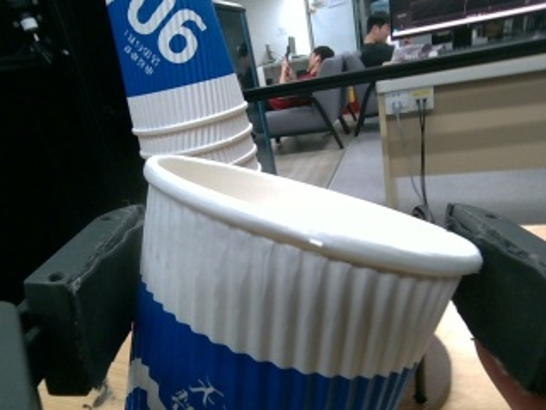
Depth estimate for the spot at (505, 103), please. In meters, please. Reply in plain English. I'd say 1.3 metres.
Find out if the cup seen at (278, 325) is farther than 0.1 metres from the camera
Return a boolean. false
For this image, determine the depth of the spot at (400, 40). In meters, please. Reply in plain English. About 1.7 metres from the camera.
What's the z-distance of the spot at (307, 135) from the camera, in meters? Reply in plain English. It's about 4.0 metres away.
Which is farther from the spot the photo was taken from, the spot at (464, 140) or the spot at (84, 243)? Reply in plain English. The spot at (464, 140) is deeper.
What depth does the camera see the spot at (485, 193) at, in meters? Reply in plain English. The depth is 2.0 metres.
Compute the norm of the vector from the spot at (464, 140) to the cup seen at (278, 325). In meters, please. Reply in plain English. roughly 1.6 metres
